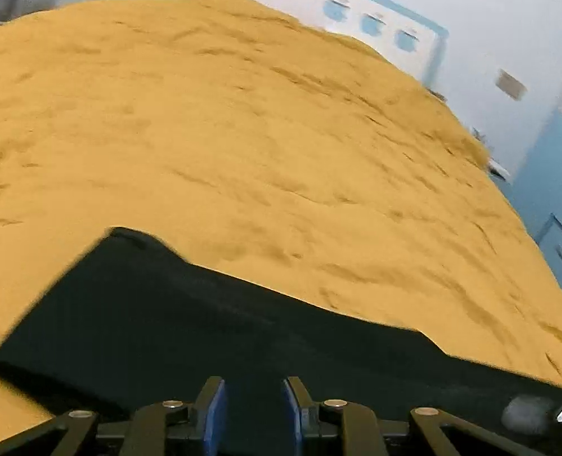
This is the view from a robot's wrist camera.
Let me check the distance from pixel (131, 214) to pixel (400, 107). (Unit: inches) roughly 44.3 inches
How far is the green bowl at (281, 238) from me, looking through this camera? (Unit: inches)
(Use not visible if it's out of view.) not visible
